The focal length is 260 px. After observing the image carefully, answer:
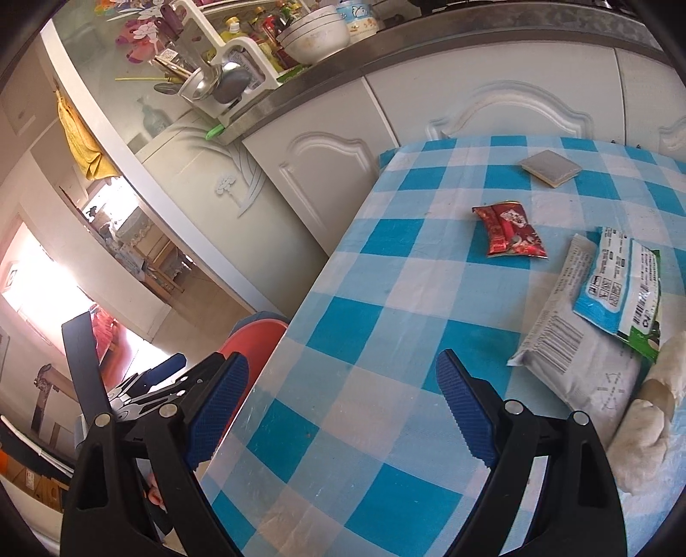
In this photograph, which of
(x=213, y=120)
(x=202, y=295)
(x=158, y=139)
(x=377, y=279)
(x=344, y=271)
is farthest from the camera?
(x=202, y=295)

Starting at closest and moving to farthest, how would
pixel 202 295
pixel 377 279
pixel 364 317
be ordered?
pixel 364 317 < pixel 377 279 < pixel 202 295

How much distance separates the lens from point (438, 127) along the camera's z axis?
355mm

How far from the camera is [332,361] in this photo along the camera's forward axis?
0.686ft

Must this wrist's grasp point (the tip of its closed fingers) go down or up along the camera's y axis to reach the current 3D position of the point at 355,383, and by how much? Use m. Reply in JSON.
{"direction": "down", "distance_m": 0.038}

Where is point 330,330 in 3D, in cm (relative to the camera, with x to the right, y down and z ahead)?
(-1.3, 4.1, 23.1)

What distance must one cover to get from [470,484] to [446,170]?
1.095 feet

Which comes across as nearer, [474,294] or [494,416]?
[494,416]

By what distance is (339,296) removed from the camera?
25.2cm

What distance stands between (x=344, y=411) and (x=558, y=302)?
165 millimetres

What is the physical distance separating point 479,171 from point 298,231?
69.3cm

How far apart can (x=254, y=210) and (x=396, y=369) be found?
712mm

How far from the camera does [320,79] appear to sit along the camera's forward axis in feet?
1.135

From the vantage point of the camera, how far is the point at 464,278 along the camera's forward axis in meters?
0.198

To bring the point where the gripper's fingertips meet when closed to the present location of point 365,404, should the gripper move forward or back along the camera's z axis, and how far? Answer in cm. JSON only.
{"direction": "forward", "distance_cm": 4.3}

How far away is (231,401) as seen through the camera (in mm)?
90

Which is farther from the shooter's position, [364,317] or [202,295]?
[202,295]

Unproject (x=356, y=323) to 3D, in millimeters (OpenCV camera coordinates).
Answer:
(10, 34, 222)

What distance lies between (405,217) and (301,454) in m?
0.253

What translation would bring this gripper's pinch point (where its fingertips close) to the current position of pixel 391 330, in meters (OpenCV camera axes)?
(0.035, 0.000, 0.073)

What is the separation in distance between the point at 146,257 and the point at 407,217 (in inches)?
98.12

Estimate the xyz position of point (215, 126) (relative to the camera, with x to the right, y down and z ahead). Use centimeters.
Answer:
(-33.5, -40.8, 53.7)

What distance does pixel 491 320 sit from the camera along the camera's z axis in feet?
0.542

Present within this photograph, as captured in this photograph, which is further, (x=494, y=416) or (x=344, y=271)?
(x=344, y=271)

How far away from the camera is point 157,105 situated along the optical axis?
0.456 m

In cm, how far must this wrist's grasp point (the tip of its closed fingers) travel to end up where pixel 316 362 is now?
9.5

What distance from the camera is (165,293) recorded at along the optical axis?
2.235m
